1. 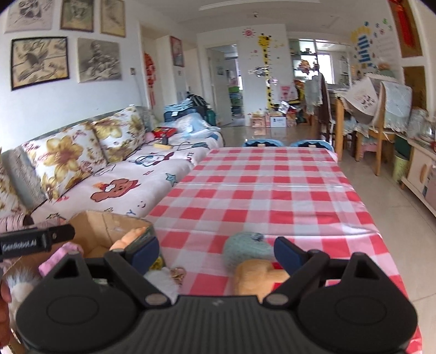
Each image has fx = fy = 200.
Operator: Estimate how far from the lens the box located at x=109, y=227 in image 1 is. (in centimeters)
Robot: Approx. 35 cm.
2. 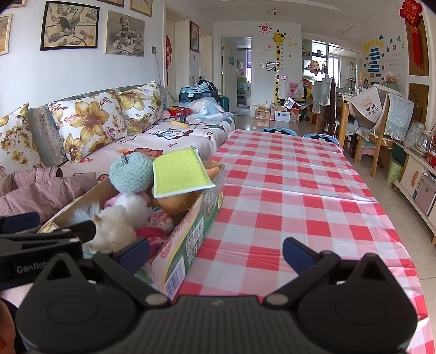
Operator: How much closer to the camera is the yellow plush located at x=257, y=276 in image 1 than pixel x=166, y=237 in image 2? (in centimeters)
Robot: 9 cm.
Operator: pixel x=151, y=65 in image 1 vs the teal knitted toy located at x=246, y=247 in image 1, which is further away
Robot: Pixel x=151, y=65 in image 1.
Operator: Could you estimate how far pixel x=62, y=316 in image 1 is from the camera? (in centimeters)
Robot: Approx. 4 cm.
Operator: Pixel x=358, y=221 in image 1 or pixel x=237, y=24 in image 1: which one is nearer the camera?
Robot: Pixel x=358, y=221 in image 1.
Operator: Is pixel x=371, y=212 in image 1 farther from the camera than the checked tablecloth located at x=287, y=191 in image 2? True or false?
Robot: True.
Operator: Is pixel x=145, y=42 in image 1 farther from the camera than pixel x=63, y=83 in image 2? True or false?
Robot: True.
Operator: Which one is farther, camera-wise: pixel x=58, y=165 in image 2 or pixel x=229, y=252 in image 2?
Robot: Pixel x=58, y=165 in image 2.
